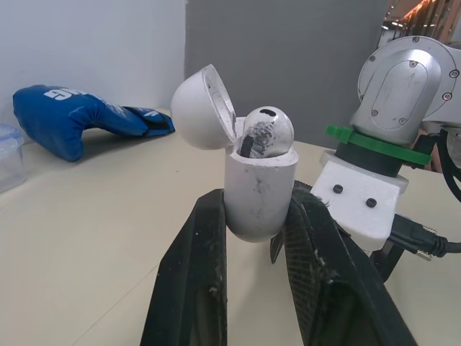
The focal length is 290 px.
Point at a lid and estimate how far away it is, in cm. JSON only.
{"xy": [202, 108], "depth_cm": 7.2}
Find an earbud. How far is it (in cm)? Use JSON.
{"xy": [268, 137], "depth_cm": 7.5}
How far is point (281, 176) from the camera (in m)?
0.074
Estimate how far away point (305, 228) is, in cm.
6.9
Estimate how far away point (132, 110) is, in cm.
56.4
